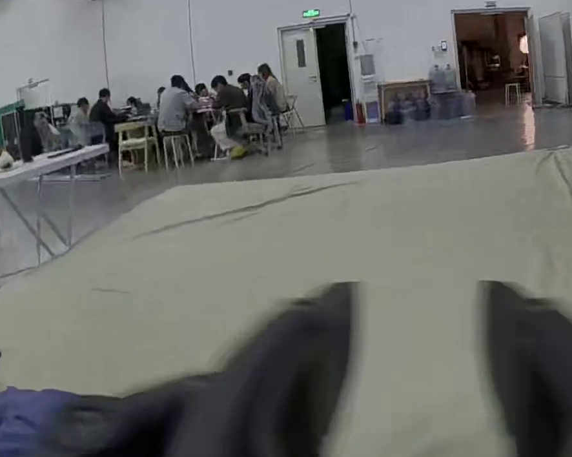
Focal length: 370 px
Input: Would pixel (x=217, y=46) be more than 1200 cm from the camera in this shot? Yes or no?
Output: no
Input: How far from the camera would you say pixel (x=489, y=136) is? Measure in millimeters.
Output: About 4058 mm.
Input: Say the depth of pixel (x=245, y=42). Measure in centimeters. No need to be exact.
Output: It's 683 cm away.
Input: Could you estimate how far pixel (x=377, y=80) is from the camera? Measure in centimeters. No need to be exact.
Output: Its depth is about 638 cm.
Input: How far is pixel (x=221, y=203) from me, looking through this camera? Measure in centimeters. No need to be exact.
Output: About 132 cm from the camera.
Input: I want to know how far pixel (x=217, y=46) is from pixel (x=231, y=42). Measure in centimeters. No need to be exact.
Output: Best guess: 33 cm.
